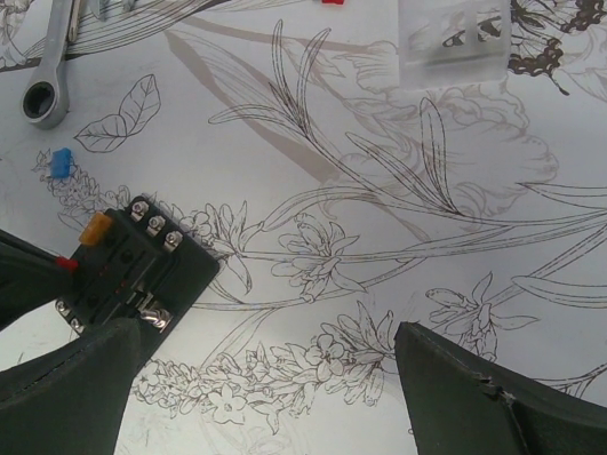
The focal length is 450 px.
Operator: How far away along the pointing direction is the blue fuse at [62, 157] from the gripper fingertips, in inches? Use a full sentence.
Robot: The approach depth from the fingertips to the blue fuse at [62, 157] is about 6.4 in.
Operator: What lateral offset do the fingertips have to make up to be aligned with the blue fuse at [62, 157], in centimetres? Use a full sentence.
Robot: Taken left-right from the claw, the blue fuse at [62, 157] is located 13.2 cm to the left.
